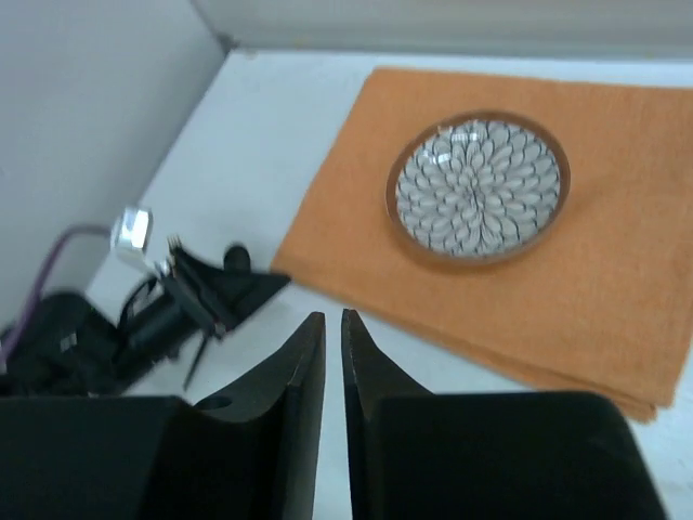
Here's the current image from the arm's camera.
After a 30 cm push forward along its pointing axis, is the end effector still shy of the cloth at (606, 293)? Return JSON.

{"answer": false}

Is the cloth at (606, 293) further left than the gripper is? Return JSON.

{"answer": false}

